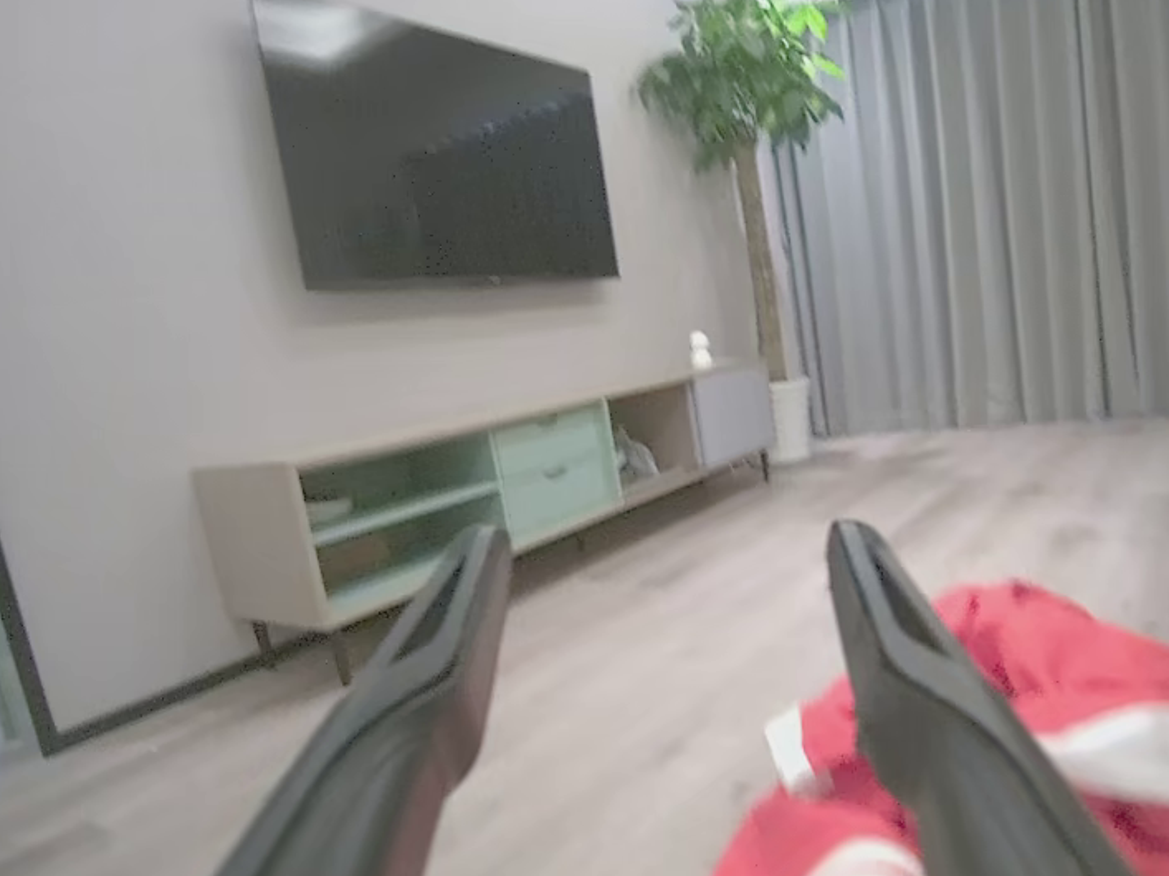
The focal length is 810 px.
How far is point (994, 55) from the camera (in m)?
3.38
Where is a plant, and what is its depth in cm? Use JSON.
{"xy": [733, 86], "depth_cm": 310.4}
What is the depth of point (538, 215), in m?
2.56
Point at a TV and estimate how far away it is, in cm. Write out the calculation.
Location: (432, 123)
Edge pixels: (428, 29), (440, 283)
Span in the image = sqrt((440 - 428)^2 + (283 - 29)^2) = 254 px
Physical span: about 71.1 cm
Distance = focal length * physical span / span in the image = 810 * 71.1 / 254 = 226.7 cm
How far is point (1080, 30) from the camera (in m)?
3.18
